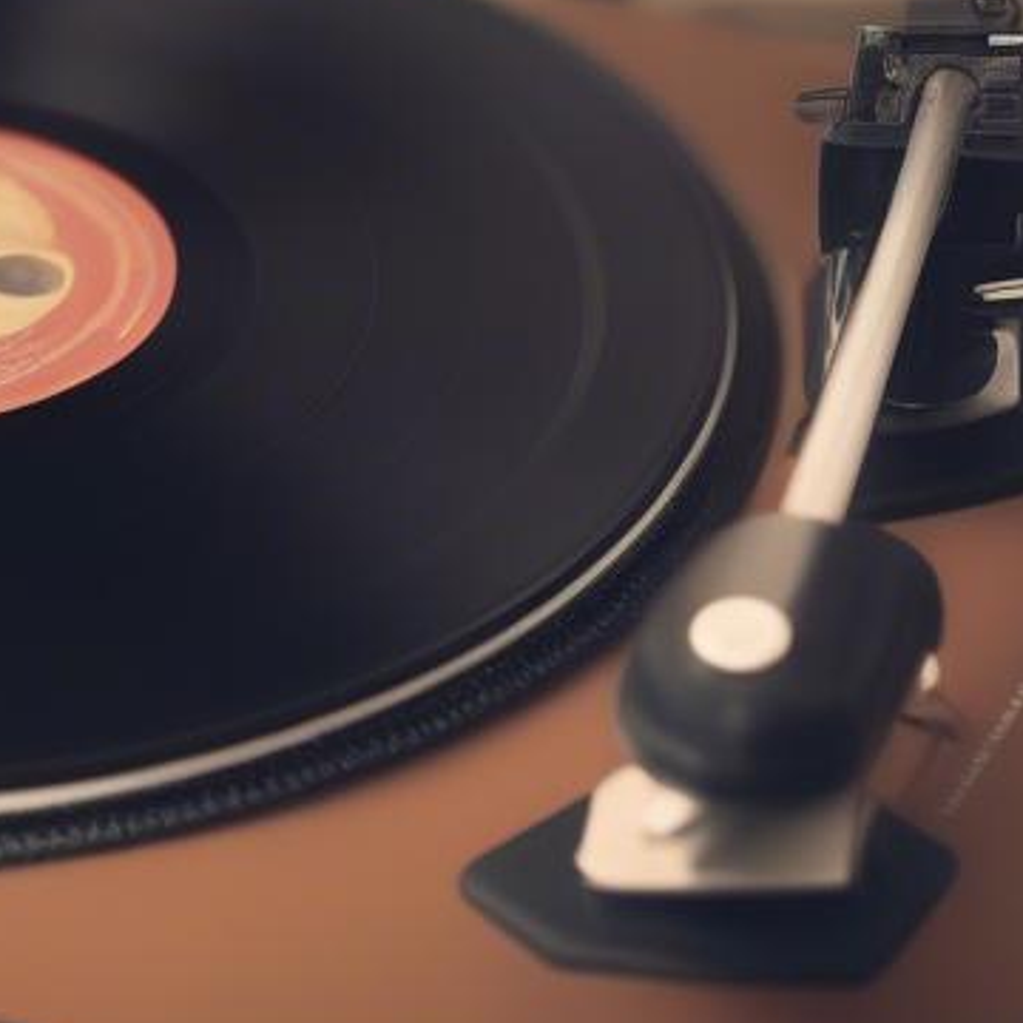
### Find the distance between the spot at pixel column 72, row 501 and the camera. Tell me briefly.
Close to 88.3 cm.

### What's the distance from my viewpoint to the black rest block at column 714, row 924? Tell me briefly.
80.5 cm from the camera.

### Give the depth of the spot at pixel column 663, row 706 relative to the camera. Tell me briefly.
Around 77.1 cm.

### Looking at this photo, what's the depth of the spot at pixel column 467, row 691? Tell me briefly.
The camera is 85.0 cm from the spot at pixel column 467, row 691.

